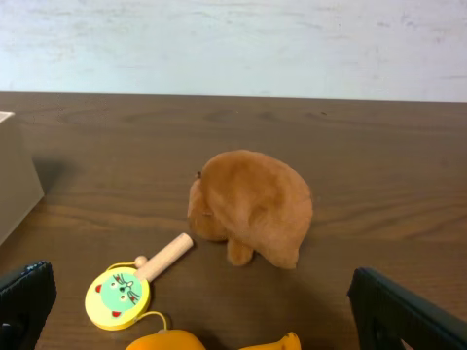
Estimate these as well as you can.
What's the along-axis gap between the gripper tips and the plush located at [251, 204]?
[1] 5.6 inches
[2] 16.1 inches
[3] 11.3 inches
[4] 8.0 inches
[1]
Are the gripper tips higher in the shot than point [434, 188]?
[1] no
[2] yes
[1]
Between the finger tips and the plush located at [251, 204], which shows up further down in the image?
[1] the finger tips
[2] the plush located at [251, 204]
[1]
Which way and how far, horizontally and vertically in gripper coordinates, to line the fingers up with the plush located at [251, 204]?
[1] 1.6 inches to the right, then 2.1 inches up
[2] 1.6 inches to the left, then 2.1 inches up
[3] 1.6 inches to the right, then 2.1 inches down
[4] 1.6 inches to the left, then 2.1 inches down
[3]
